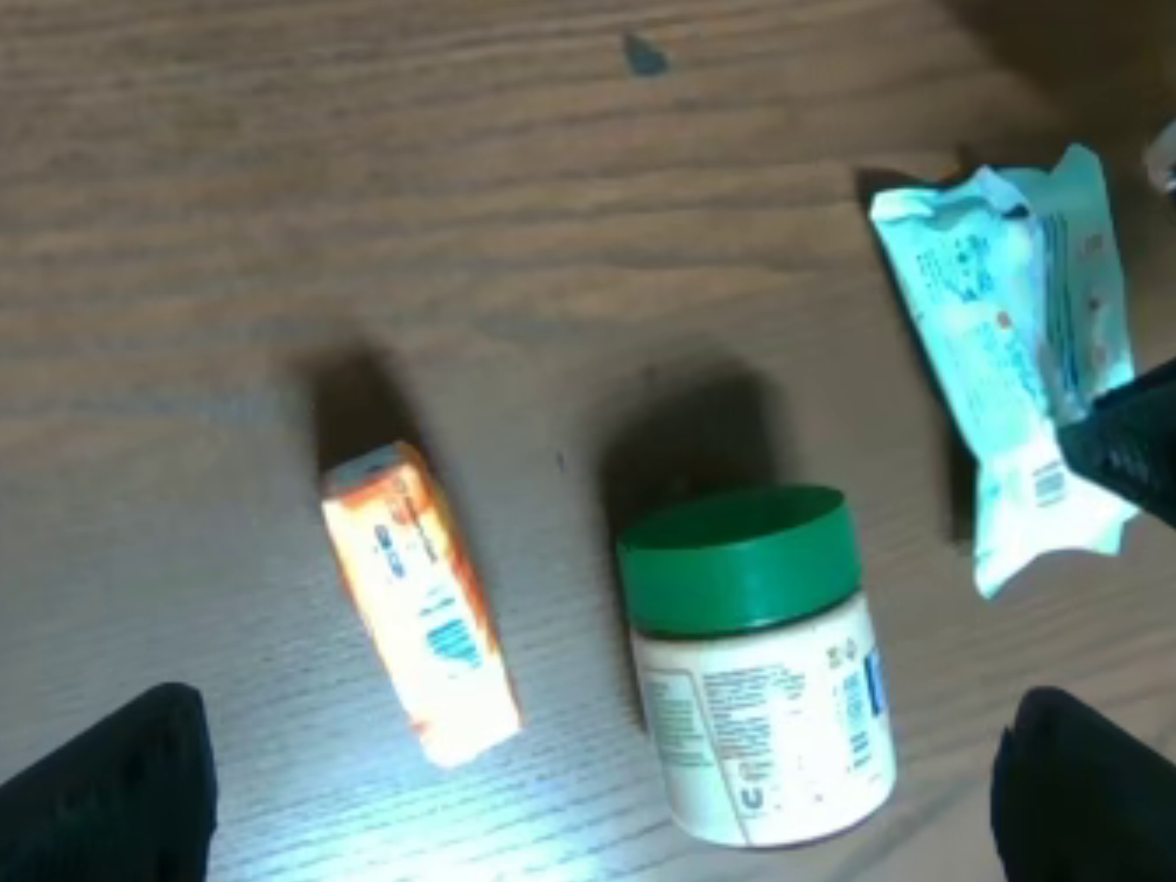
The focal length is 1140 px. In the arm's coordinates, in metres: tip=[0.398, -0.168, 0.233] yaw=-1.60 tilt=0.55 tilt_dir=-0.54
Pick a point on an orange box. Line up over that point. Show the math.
Orange box: at (397, 540)
Where the gripper would land: (368, 497)
Error right in the picture ~ 0.007 m
Error up in the picture ~ -0.011 m
Picture right, in the arm's axes = (cos(yaw), sin(yaw)) = (cos(-1.60), sin(-1.60)) = (-0.029, -1.000)
Picture up, in the arm's axes = (-sin(yaw), cos(yaw)) = (1.000, -0.029)
Move = error right * picture right + error up * picture up = 0.007 * (-0.029, -1.000) + (-0.011) * (1.000, -0.029) = (-0.011, -0.007) m
Target = tip + move = (0.398, -0.168) + (-0.011, -0.007) = (0.387, -0.175) m
Distance to move = sqrt((-0.011)**2 + (-0.007)**2) = 0.013 m
Lined up before moving (within 0.02 m)? 0.013 < 0.02, so yes
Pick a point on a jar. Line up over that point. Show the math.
Jar: at (740, 561)
Where the gripper would land: (368, 497)
Error right in the picture ~ 0.093 m
Error up in the picture ~ -0.017 m
Picture right, in the arm's axes = (cos(yaw), sin(yaw)) = (cos(-1.60), sin(-1.60)) = (-0.029, -1.000)
Picture up, in the arm's axes = (-sin(yaw), cos(yaw)) = (1.000, -0.029)
Move = error right * picture right + error up * picture up = 0.093 * (-0.029, -1.000) + (-0.017) * (1.000, -0.029) = (-0.020, -0.093) m
Target = tip + move = (0.398, -0.168) + (-0.020, -0.093) = (0.378, -0.261) m
Distance to move = sqrt((-0.020)**2 + (-0.093)**2) = 0.095 m
Lined up before moving (within 0.02 m)? 0.095 >= 0.02, so no
